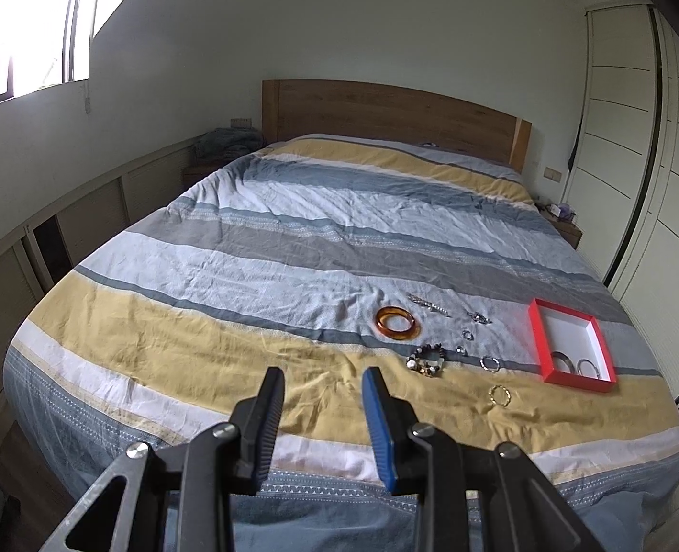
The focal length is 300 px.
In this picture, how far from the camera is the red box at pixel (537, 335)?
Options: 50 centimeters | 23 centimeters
50 centimeters

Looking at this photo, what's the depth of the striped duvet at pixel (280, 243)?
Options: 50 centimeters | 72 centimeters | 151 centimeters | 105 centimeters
72 centimeters

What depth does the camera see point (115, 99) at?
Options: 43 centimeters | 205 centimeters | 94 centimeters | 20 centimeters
94 centimeters

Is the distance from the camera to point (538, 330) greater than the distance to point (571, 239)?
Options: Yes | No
No

